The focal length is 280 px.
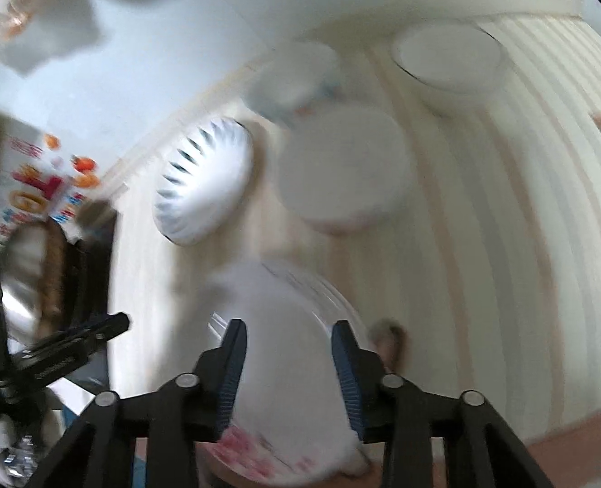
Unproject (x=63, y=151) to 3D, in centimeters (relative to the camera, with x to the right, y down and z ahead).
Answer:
(-42.9, -17.6, 35.0)

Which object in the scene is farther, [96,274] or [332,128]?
[96,274]

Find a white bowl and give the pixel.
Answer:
(448, 59)

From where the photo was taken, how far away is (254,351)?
0.761 ft

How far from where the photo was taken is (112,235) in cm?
45.7

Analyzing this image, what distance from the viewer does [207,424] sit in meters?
0.062

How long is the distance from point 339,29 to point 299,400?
0.398m

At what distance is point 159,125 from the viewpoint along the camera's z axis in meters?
0.379

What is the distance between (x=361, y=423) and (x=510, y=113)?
0.912ft

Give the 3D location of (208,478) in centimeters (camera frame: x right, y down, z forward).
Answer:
(-10.3, 26.5, 21.9)

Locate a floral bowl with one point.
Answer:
[344,184]

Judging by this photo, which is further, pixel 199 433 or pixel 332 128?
pixel 332 128

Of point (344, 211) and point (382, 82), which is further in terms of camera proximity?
point (382, 82)

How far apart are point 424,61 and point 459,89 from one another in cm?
4.1

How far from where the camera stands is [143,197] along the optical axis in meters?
0.429

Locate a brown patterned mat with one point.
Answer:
(451, 326)

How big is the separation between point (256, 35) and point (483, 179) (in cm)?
29.9

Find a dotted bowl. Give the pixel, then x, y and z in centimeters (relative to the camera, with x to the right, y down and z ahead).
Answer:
[294,75], at (-0.5, -17.5, 25.1)

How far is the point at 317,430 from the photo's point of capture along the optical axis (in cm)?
18.1

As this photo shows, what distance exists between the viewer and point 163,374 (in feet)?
0.971

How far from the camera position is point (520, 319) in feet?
0.492
